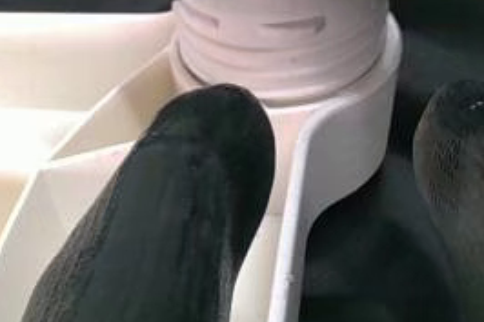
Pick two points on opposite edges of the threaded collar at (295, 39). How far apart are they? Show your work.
Physical span ≈ 5.2 cm
Edge pixels: (171, 63), (387, 22)
Span in the image = √((387 - 171)² + (63 - 22)²) = 220 px
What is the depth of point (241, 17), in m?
0.154
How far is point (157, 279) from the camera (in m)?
0.061
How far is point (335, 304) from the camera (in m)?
0.181
